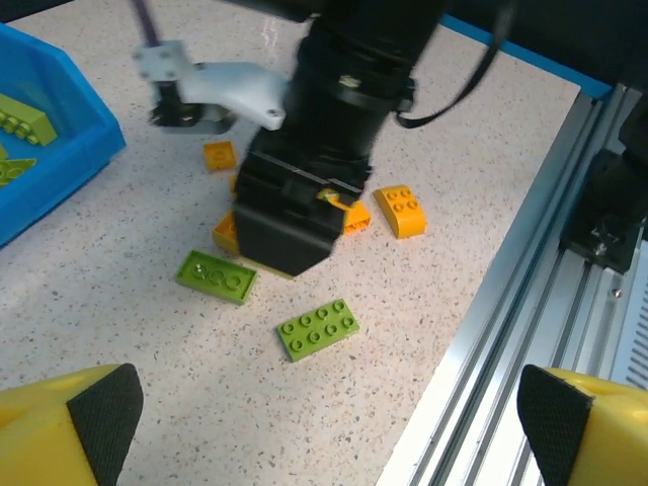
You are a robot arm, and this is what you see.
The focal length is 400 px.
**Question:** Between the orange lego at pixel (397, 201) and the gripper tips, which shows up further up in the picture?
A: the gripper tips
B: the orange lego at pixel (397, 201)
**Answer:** B

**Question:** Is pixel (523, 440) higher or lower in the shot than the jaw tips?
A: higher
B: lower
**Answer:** B

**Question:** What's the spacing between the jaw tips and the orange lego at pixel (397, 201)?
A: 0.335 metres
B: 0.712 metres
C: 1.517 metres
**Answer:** A

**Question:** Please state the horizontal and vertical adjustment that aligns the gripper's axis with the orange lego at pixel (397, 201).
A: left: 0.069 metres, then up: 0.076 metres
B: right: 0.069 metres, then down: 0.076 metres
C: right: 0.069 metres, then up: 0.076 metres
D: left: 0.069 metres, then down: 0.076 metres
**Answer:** B

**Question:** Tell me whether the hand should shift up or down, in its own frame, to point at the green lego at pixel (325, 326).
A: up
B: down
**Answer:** B

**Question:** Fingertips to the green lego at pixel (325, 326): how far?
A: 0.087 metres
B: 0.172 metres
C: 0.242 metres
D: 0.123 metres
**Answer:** C

